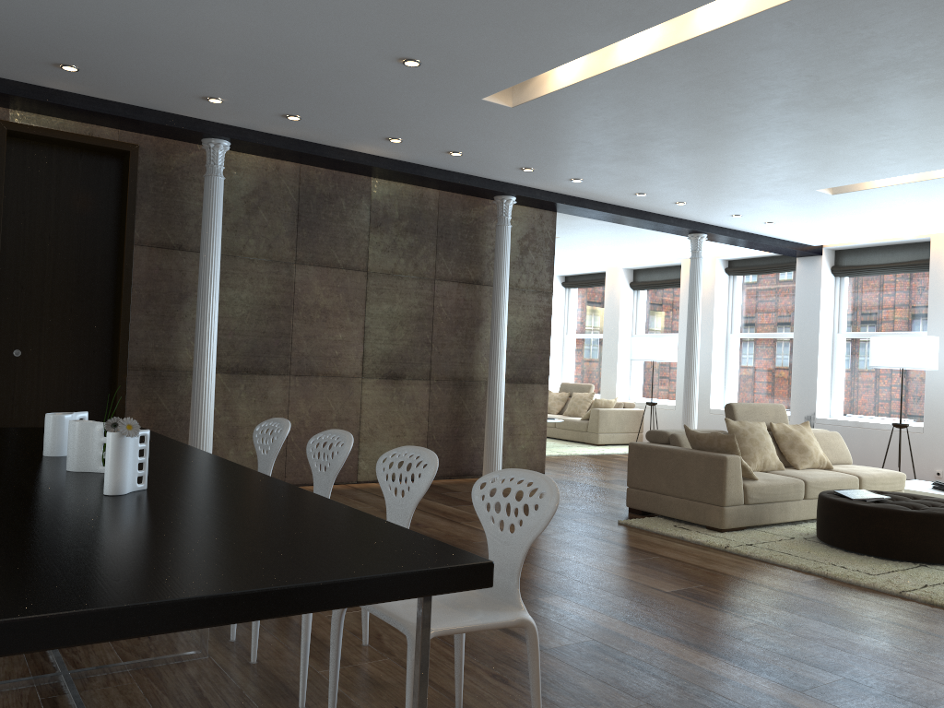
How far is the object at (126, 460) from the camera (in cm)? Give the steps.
Edges: (128, 417), (125, 494)
True size ~ 23.2 cm
Apparent size = sqrt((128 - 125)**2 + (494 - 417)**2) = 77 px
Focal length ~ 820 px
Depth = focal length * true size / apparent size = 820 * 23.2 / 77 = 247.1 cm
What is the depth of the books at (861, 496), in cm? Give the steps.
Edges: (834, 491), (889, 497)
True size ~ 39.0 cm
Apparent size = sqrt((889 - 834)**2 + (497 - 491)**2) = 55 px
Depth = focal length * true size / apparent size = 820 * 39.0 / 55 = 581.5 cm
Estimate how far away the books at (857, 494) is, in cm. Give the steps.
Edges: (835, 491), (887, 497)
True size ~ 36.9 cm
Apparent size = sqrt((887 - 835)**2 + (497 - 491)**2) = 52 px
Depth = focal length * true size / apparent size = 820 * 36.9 / 52 = 581.9 cm
